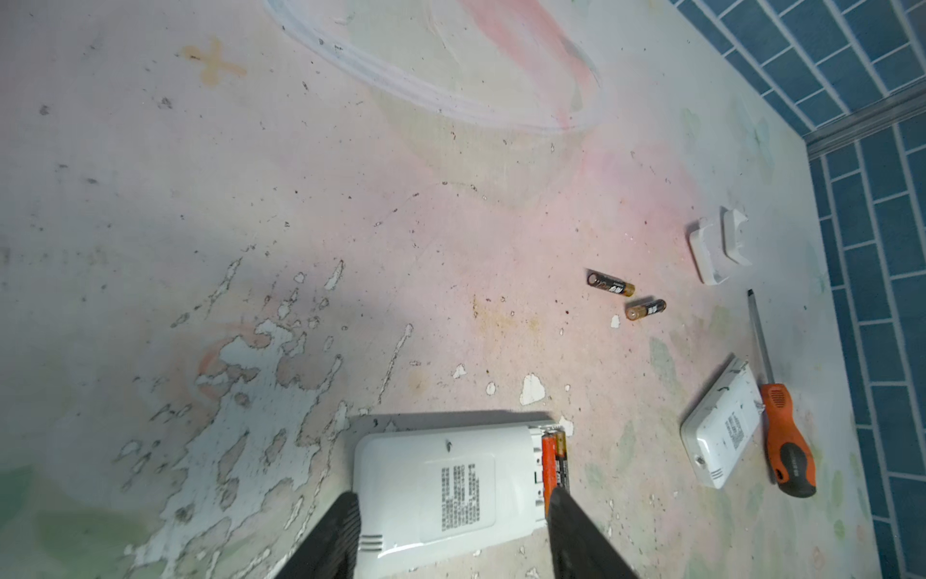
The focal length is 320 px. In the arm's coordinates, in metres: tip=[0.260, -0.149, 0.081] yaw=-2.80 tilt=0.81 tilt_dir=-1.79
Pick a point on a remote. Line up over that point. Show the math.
Remote: pixel (440, 476)
Spot straight below the gripper: (382, 463)
Gap right in the image ≈ 0.028 m
Gap up in the image ≈ -0.009 m
Image right, in the arm's axes = (cos(yaw), sin(yaw)) = (cos(-2.80), sin(-2.80)) = (-0.942, -0.335)
Image up, in the arm's axes = (-sin(yaw), cos(yaw)) = (0.335, -0.942)
Move = gap right × image right + gap up × image up = 0.028 × (-0.942, -0.335) + (-0.009) × (0.335, -0.942) = (-0.029, -0.001) m
Target = tip + move = (0.260, -0.149) + (-0.029, -0.001) = (0.231, -0.150) m
Distance to move = √((-0.029)² + (-0.001)²) = 0.029 m
Lined up to begin with (within 0.02 m)? 0.029 ≥ 0.02, so no
